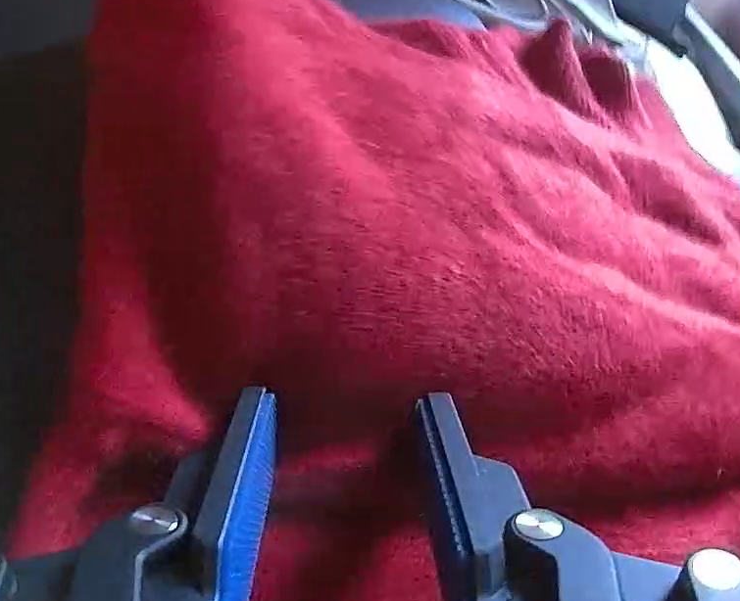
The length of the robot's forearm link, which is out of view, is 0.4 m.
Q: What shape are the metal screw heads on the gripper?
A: The metal screw heads are round.
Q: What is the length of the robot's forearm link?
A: The robot's forearm link is 0.4 m long.
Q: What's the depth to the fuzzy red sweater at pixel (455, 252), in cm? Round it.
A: About 14 cm
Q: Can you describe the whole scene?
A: A gripper with two dark jaws, one showing a blue inner pad, is held open over a large piece of fuzzy red fabric. The fabric is wrinkled and fills most of the view. A dark area is on the left, and some pale and grey items are partly visible at the top right.
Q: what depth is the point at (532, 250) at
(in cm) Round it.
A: About 15 cm
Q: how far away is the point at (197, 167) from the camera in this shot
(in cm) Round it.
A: About 13 cm
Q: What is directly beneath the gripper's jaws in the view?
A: A fuzzy red fabric lies beneath the gripper's jaws.
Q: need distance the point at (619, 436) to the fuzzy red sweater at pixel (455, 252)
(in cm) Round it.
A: About 6 cm
